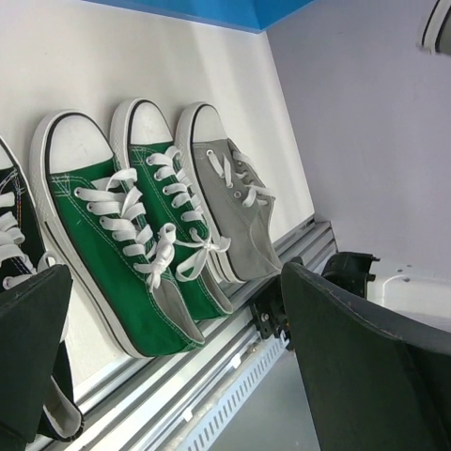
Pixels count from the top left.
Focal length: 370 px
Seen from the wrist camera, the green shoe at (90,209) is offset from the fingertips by 7.4 centimetres to the left.
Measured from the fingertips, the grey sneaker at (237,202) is 34.1 centimetres away.
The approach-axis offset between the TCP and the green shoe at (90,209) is 13.9 centimetres.
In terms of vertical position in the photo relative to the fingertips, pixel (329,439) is further down.
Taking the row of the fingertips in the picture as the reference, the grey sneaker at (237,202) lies above it.
